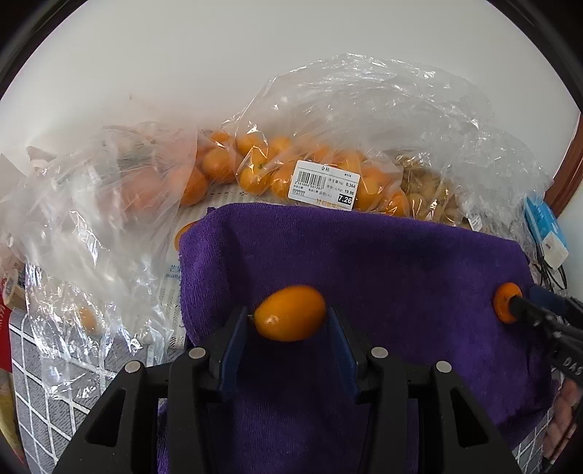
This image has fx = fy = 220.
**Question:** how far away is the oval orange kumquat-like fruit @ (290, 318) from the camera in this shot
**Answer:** 103 millimetres.

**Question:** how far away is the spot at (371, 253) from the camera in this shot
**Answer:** 161 millimetres.

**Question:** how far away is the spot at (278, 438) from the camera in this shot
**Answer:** 97 millimetres.

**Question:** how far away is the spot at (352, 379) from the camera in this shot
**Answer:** 69 millimetres.

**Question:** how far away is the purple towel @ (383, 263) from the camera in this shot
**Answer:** 163 millimetres.

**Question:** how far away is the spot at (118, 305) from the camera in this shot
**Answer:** 120 millimetres.

